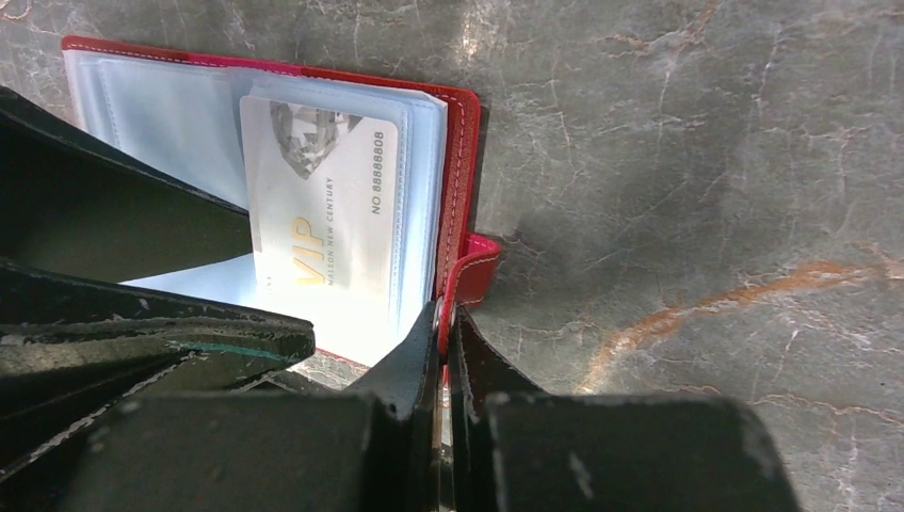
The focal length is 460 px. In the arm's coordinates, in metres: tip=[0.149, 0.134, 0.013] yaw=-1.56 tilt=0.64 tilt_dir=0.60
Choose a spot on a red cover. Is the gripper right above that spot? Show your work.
Red cover: pixel (469, 251)
Spot straight below the gripper: (453, 302)
Error right in the picture ≈ 0.006 m
Error up in the picture ≈ 0.020 m
Picture right, in the arm's axes = (cos(yaw), sin(yaw)) = (cos(-1.56), sin(-1.56)) = (0.011, -1.000)
Picture up, in the arm's axes = (-sin(yaw), cos(yaw)) = (1.000, 0.011)
Move = error right × picture right + error up × picture up = 0.006 × (0.011, -1.000) + 0.020 × (1.000, 0.011) = (0.020, -0.006) m
New position = tip + move = (0.149, 0.134) + (0.020, -0.006) = (0.169, 0.128) m
Distance to move = √(0.020² + (-0.006)²) = 0.021 m
Lined up (within 0.02 m)? 0.021 ≥ 0.02, so no
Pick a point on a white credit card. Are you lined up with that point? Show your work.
White credit card: pixel (321, 154)
Spot straight below the gripper: (453, 302)
Error right in the picture ≈ -0.039 m
Error up in the picture ≈ 0.048 m
Picture right, in the arm's axes = (cos(yaw), sin(yaw)) = (cos(-1.56), sin(-1.56)) = (0.011, -1.000)
Picture up, in the arm's axes = (-sin(yaw), cos(yaw)) = (1.000, 0.011)
Move = error right × picture right + error up × picture up = -0.039 × (0.011, -1.000) + 0.048 × (1.000, 0.011) = (0.048, 0.040) m
New position = tip + move = (0.149, 0.134) + (0.048, 0.040) = (0.197, 0.174) m
Distance to move = √(0.048² + 0.040²) = 0.062 m
Lined up (within 0.02 m)? 0.062 ≥ 0.02, so no
